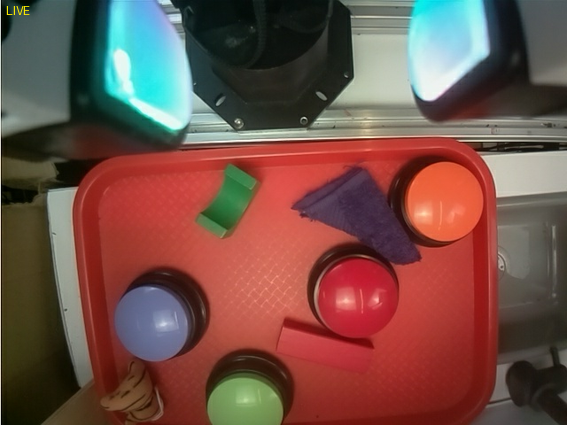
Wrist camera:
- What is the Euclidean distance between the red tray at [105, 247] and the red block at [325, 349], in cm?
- 24.2 cm
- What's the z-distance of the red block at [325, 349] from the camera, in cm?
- 27.2 cm
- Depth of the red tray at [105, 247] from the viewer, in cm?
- 29.0 cm
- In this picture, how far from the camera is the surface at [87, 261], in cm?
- 27.7 cm
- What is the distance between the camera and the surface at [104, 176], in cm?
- 27.6 cm
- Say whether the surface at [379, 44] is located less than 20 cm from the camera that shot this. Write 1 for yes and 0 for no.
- 0
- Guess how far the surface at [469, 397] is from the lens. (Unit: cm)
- 28.1 cm
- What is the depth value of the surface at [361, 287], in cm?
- 24.7 cm
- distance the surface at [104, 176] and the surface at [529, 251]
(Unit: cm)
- 43.1 cm
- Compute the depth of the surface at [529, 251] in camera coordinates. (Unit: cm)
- 28.2 cm
